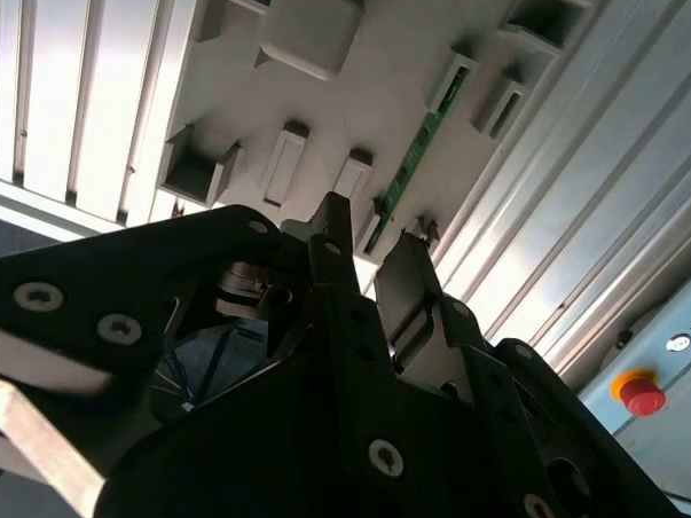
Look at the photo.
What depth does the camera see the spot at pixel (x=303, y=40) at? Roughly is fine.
152 millimetres
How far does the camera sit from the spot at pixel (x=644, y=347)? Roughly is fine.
349 millimetres
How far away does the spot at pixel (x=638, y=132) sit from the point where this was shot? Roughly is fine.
303 millimetres
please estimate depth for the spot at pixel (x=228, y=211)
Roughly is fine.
112 millimetres
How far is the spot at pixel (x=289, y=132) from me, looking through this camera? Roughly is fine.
294 millimetres
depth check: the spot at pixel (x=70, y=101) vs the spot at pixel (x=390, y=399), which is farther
the spot at pixel (x=70, y=101)
